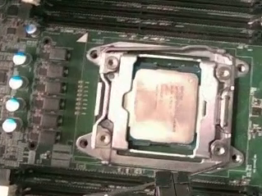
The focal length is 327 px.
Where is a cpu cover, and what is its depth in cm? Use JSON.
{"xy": [166, 56], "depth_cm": 20.3}
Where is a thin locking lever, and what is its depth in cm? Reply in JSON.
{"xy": [125, 191], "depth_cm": 19.6}
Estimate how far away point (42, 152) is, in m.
0.200
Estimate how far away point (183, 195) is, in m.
0.129
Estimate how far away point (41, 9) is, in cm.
20.4
